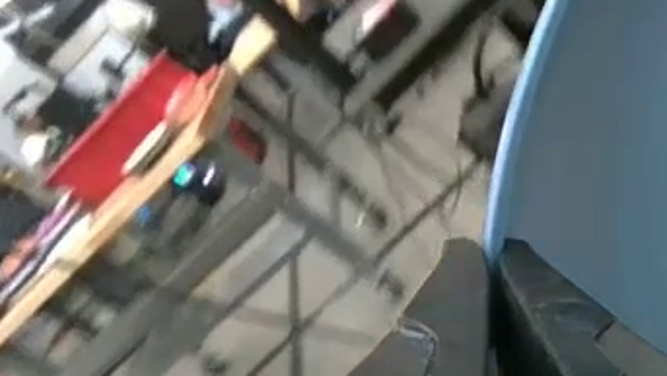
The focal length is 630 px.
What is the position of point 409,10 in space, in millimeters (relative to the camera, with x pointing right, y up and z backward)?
(125, 290, -1016)

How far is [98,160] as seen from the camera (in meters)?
2.362

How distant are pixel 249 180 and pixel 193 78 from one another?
1.632 ft

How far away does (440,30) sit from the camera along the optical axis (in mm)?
989

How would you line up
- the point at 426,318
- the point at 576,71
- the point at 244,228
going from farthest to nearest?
the point at 244,228 > the point at 576,71 > the point at 426,318

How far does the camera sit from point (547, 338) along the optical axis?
6.9 centimetres

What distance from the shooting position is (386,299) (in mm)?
2581

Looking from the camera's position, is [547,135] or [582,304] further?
[547,135]

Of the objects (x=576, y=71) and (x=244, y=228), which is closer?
(x=576, y=71)

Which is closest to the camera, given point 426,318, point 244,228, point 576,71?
point 426,318

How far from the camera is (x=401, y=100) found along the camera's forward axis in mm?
1045

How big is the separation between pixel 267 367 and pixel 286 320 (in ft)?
0.832

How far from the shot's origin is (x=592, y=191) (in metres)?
0.120

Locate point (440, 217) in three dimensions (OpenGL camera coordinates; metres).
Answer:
(0.449, -0.121, -2.599)

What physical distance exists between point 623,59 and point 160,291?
246.1 centimetres

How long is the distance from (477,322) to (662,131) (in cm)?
7.5

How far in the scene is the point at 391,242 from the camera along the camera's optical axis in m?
2.757

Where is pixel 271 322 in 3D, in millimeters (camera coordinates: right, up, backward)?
(-293, -664, -3262)

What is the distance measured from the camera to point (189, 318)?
2896 millimetres

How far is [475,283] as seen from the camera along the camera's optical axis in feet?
0.275

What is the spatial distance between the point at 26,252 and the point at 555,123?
278.8 cm

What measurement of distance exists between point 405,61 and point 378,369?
97.6cm

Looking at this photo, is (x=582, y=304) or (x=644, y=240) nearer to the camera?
(x=582, y=304)
